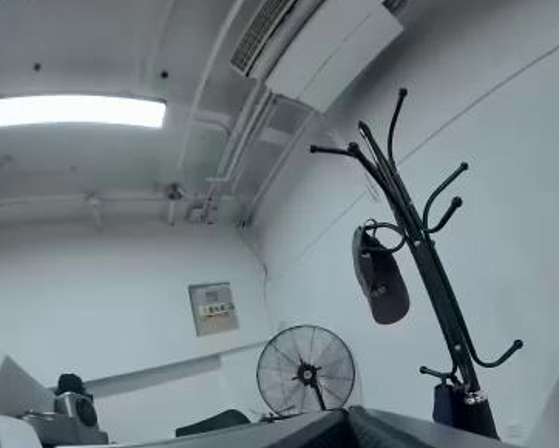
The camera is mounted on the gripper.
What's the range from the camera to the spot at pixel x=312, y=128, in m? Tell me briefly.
That's 2.39 meters.

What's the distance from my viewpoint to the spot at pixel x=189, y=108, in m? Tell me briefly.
Looks like 2.13 meters.

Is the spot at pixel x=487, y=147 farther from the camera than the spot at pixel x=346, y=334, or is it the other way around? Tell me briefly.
The spot at pixel x=346, y=334, it's more distant.

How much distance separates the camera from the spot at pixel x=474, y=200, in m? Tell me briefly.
Around 1.01 meters.

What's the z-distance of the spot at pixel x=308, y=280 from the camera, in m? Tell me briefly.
I'd estimate 2.21 meters.

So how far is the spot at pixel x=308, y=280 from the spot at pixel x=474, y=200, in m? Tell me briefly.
Best guess: 1.60 meters.

